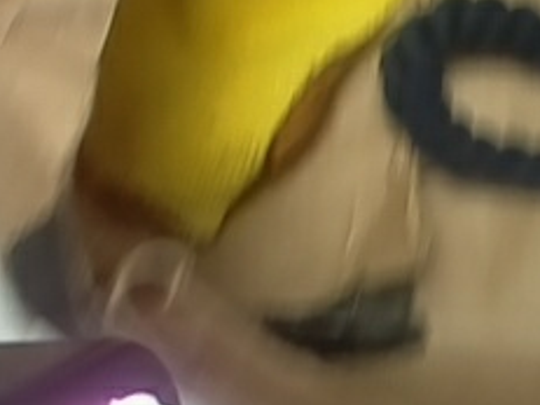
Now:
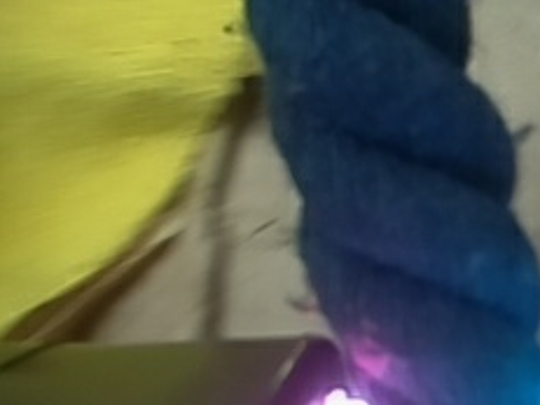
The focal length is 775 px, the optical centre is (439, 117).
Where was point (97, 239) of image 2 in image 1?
[377, 0]
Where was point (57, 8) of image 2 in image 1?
out of view
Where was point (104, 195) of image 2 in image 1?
out of view
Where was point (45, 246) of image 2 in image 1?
[342, 3]
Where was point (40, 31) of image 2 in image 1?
out of view
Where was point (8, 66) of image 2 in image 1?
out of view
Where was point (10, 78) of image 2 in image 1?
out of view
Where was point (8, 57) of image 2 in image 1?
out of view
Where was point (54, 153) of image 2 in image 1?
out of view
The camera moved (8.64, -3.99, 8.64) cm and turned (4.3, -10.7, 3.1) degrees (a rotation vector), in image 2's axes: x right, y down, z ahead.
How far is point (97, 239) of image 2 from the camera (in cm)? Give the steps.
Match in image 1: (377, 0)
Lens distortion: too large to triangulate
Depth ~ 14.1 cm
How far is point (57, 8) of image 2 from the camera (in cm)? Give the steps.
Match in image 1: out of view, so can't triangulate
Depth ~ 13.2 cm
